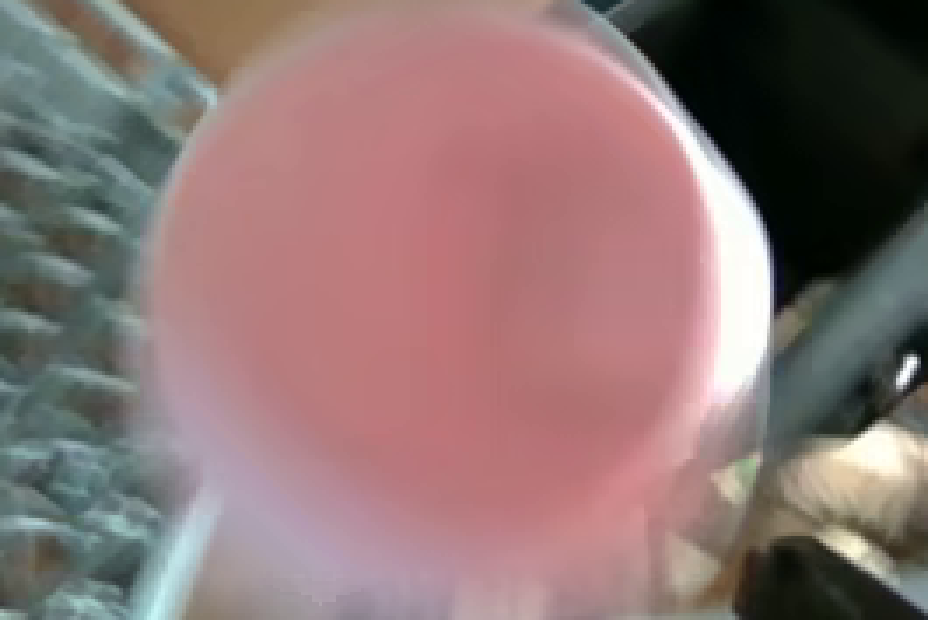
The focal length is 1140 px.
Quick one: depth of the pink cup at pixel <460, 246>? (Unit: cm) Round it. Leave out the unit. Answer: 13
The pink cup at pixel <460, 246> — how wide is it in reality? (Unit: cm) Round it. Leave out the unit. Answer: 7
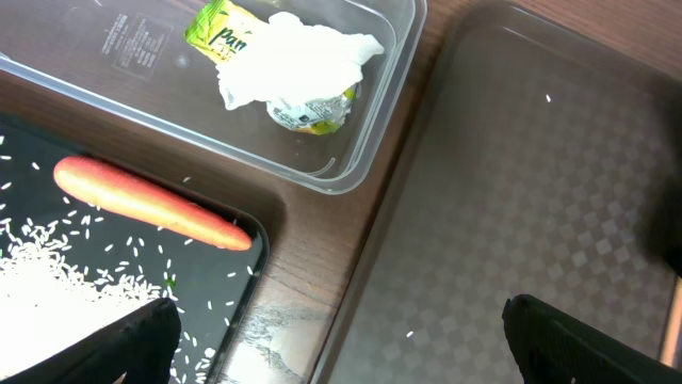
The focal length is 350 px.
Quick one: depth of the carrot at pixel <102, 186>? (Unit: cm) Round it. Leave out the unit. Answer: 23
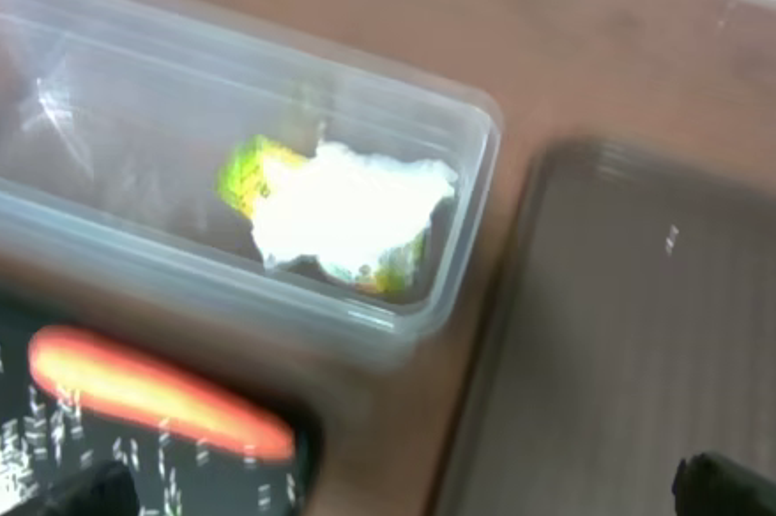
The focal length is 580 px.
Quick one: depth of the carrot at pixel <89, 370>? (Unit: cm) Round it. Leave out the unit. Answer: 28
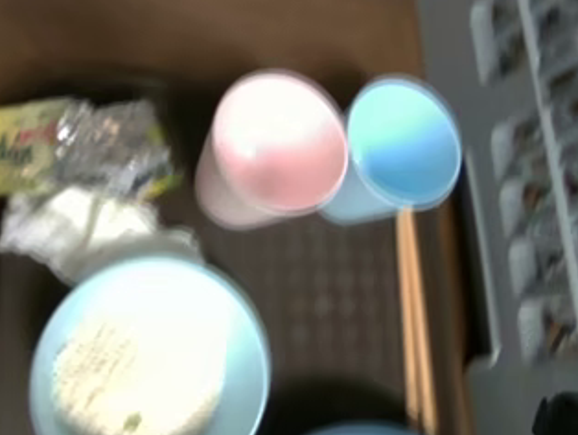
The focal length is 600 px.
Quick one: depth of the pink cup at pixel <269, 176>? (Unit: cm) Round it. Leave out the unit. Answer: 34
